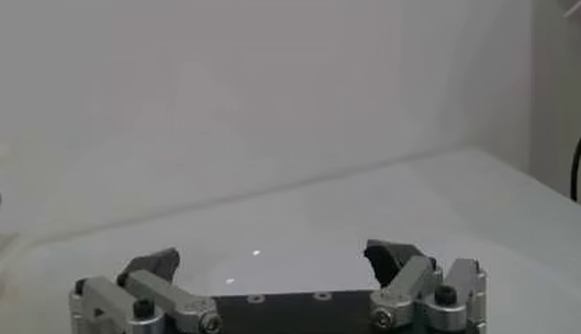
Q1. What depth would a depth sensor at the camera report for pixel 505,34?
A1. 0.600 m from the camera.

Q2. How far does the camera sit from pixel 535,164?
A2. About 0.670 m from the camera.

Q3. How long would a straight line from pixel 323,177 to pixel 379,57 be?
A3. Roughly 0.177 m.

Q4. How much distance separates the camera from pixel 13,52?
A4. Approximately 0.553 m.

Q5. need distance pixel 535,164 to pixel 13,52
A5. Straight line: 0.721 m.

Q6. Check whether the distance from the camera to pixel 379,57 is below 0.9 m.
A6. yes

